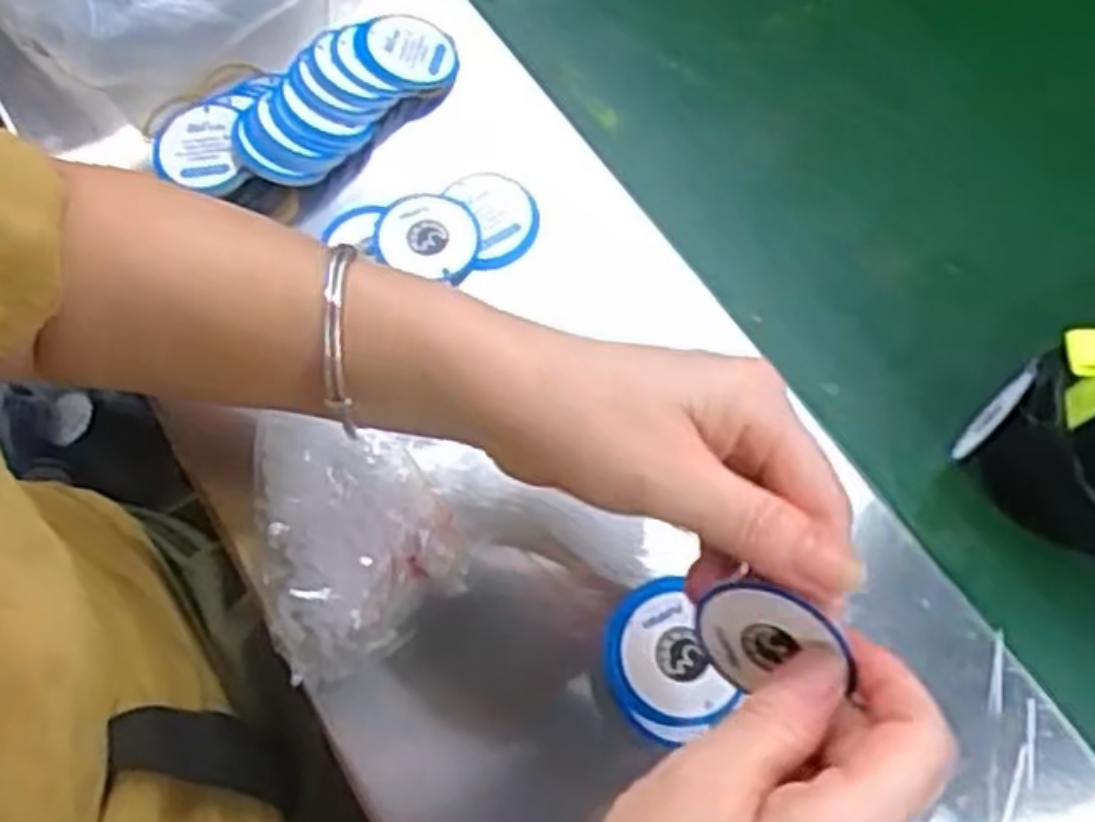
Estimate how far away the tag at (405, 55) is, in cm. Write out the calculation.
Endpoints: (354, 51), (457, 52)
Actual size ≈ 5.1 cm
Size in pixels = √((457 − 354)² + (52 − 51)²) = 103 px
Focal length ≈ 1110 px
Distance from the camera = focal length × actual size / size in pixels = 1110 × 5.1 / 103 = 55.0 cm
